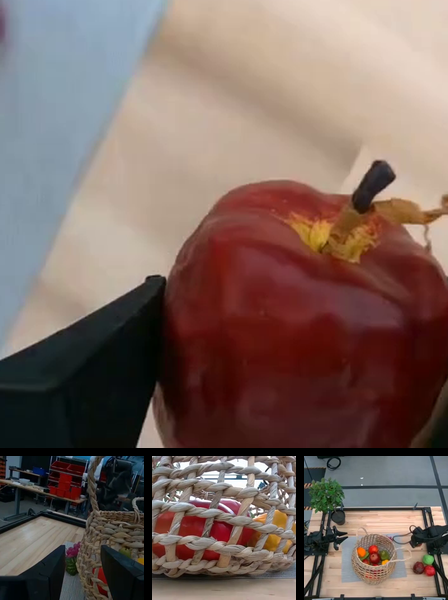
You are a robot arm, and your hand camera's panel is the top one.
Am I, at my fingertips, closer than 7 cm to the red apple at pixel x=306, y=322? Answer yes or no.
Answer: yes
